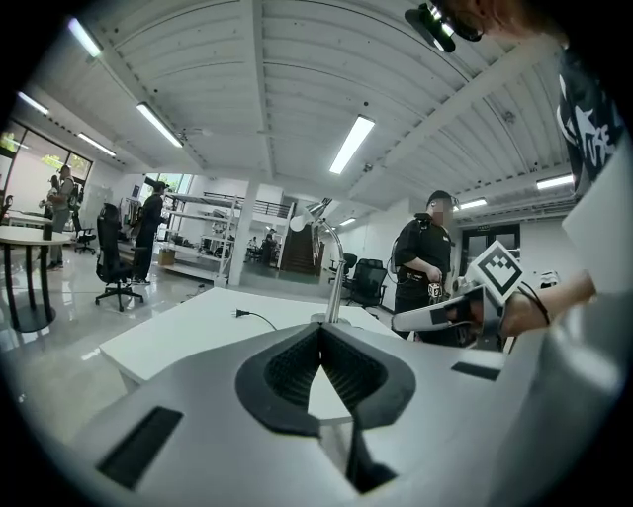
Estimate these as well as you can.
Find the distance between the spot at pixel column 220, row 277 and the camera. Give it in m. The spot at pixel column 220, row 277 has a depth from the camera of 2.488m.
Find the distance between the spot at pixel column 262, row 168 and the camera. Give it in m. The spot at pixel column 262, row 168 has a depth from the camera of 3.137m.
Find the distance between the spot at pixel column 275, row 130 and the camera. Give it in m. The spot at pixel column 275, row 130 has a depth from the camera of 1.933m.
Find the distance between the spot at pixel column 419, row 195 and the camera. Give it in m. The spot at pixel column 419, row 195 has a depth from the camera of 2.970m.
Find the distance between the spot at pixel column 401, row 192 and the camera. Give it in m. The spot at pixel column 401, row 192 has a depth from the camera of 3.099m.
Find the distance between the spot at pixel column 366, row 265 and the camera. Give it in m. The spot at pixel column 366, row 265 has a depth from the camera of 2.785m.
